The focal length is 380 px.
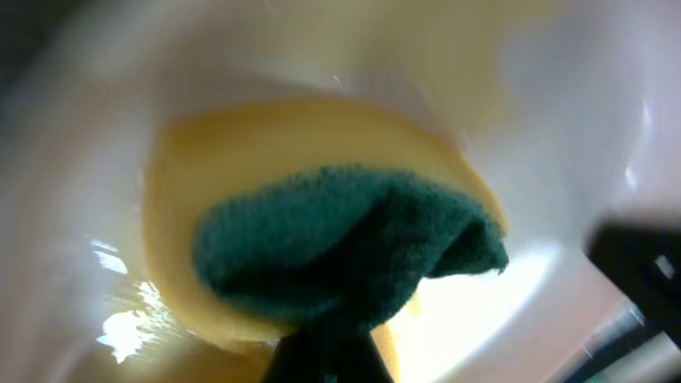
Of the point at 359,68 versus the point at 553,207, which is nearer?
the point at 359,68

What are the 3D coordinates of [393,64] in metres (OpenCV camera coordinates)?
(0.011, -0.027, 0.080)

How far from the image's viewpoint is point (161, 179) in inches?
2.88

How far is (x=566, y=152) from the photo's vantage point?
11.7cm

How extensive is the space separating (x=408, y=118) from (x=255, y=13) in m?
0.042

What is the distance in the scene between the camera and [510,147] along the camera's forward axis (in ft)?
0.352

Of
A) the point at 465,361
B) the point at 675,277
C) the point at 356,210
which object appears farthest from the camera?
the point at 465,361

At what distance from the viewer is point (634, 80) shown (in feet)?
0.361

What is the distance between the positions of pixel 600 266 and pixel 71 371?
0.164m

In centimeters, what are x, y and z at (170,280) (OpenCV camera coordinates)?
(-3.8, 2.0, 8.4)

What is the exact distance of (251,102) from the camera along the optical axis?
0.240 ft

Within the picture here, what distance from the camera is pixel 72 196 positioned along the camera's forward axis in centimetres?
6.8

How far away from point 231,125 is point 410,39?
0.040m

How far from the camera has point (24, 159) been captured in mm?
62

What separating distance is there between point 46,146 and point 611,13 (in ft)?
0.409

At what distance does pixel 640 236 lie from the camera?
0.133 meters

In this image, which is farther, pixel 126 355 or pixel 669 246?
pixel 669 246

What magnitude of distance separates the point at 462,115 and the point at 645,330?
0.734 ft

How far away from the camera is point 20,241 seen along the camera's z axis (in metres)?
0.067

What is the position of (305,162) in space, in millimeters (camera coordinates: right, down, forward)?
(-7, -6, 82)

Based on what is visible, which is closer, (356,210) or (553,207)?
(356,210)

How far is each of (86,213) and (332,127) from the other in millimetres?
51

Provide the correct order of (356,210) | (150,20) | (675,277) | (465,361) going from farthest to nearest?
(465,361)
(675,277)
(356,210)
(150,20)
